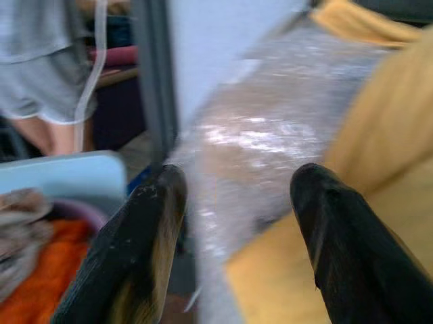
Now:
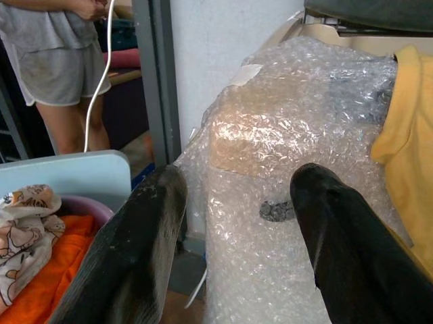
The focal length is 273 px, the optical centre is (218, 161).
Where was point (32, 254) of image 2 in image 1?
[12, 266]
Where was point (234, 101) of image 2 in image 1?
[227, 101]
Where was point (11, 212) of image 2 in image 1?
out of view
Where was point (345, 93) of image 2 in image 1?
[353, 93]
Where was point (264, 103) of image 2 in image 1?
[259, 103]
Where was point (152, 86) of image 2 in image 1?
[149, 83]
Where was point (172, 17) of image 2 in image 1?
[169, 11]
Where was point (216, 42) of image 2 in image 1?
[214, 37]
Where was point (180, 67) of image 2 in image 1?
[178, 64]
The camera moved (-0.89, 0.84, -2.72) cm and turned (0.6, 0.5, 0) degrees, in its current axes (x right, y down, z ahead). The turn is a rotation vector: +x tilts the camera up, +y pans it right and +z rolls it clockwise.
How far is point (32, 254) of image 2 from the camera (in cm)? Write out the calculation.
Same point in image 1: (12, 266)
Lens distortion: small
Without the rotation = (12, 266) rotated by (-0.6, -0.5, 0) degrees = (7, 270)
Disparity in x = 7 − 32 = -25 px
Pixels from centre = 7 − 218 = -211 px
Depth = (focal length × move right − pixels from centre × move ahead) ÷ disparity = (273 × (-0.89) − (-211) × (-2.72)) ÷ (-25) = (-242.97 − 573.92) ÷ (-25) = -816.89 ÷ (-25) = 32.7 cm
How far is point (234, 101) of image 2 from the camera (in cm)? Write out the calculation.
Same point in image 1: (227, 101)
Lens distortion: small
Without the rotation = (227, 101) rotated by (-0.6, -0.5, 0) degrees = (225, 104)
Disparity in x = 225 − 234 = -9 px, too small to triangulate
Depth ≈ 23.6 cm
